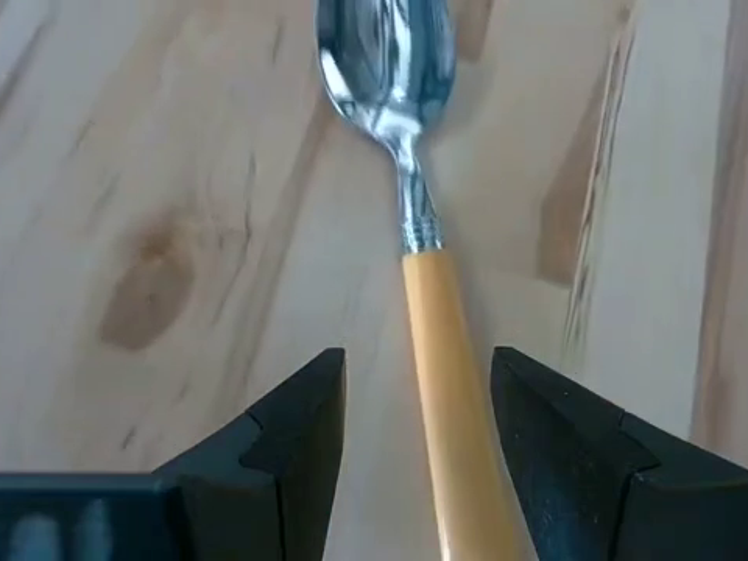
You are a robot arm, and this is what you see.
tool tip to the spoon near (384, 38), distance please 0.092 m
